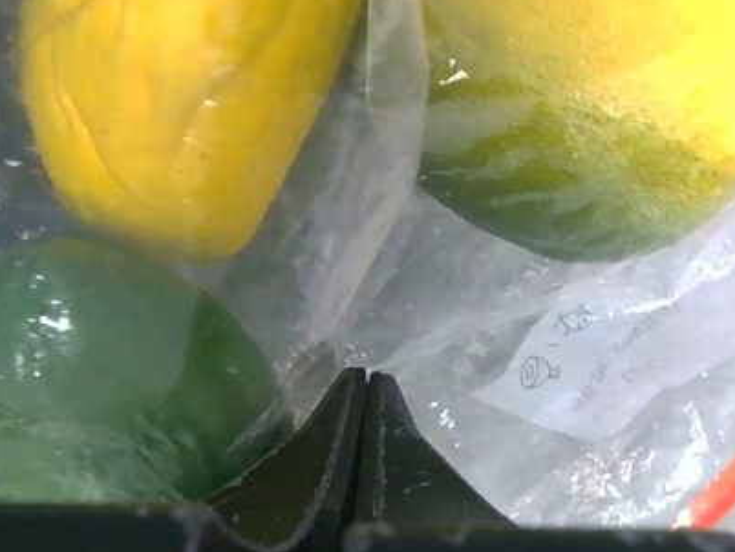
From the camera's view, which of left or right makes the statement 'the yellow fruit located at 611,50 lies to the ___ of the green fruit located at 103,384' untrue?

Left.

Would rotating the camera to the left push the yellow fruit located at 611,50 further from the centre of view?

Yes.

